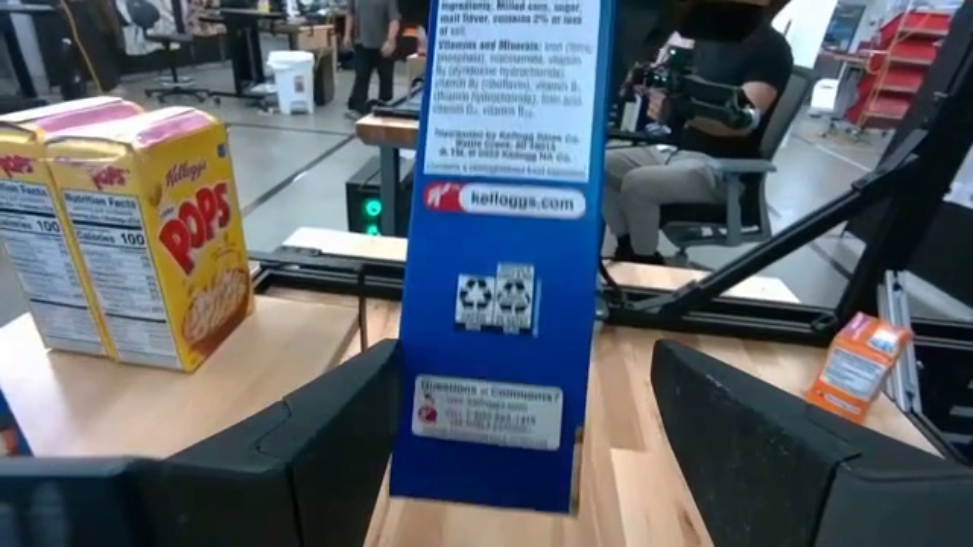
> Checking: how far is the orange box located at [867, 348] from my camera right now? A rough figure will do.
~388 mm.
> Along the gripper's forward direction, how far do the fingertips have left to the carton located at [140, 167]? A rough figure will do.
~122 mm.
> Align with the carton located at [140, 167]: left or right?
Left.
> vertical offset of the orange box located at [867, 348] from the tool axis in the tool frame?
131 mm down.
